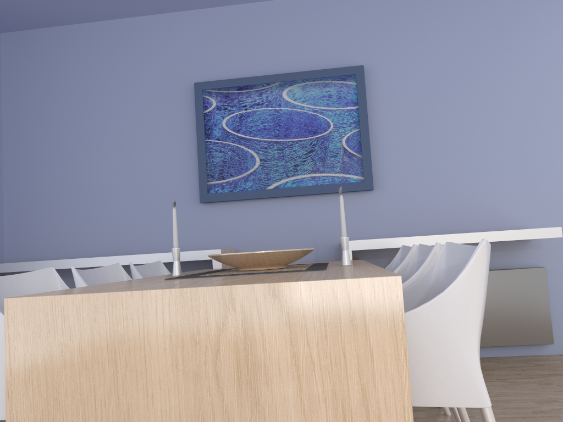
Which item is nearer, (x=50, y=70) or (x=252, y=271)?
(x=252, y=271)

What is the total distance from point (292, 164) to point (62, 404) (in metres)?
2.51

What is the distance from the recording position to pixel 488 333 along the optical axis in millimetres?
3243

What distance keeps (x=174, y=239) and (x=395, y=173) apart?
6.09 ft

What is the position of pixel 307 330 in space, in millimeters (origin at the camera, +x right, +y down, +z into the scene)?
(61, 284, 1157)

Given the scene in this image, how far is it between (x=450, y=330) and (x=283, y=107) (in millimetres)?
2540

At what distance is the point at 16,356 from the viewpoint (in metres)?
1.24

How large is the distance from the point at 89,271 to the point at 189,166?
1.54 meters

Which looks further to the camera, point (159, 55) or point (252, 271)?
point (159, 55)

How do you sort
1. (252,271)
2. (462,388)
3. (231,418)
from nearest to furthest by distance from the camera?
(231,418), (462,388), (252,271)

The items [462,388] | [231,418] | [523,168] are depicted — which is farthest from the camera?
[523,168]

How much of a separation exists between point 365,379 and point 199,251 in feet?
6.96

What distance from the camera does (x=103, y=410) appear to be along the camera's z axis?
3.93 feet

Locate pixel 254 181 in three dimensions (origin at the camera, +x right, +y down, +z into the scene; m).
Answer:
(-0.20, -0.22, 3.52)

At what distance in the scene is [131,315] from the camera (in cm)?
121

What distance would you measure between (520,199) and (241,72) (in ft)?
7.21

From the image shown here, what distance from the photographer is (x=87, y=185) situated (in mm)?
3738

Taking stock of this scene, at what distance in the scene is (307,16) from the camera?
364 cm

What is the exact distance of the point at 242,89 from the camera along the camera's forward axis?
11.8 ft

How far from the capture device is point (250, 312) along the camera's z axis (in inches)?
46.3

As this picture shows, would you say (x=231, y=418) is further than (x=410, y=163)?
No

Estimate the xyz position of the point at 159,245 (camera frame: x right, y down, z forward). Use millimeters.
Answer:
(-908, 260, 3635)

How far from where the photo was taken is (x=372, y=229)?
3.46 metres
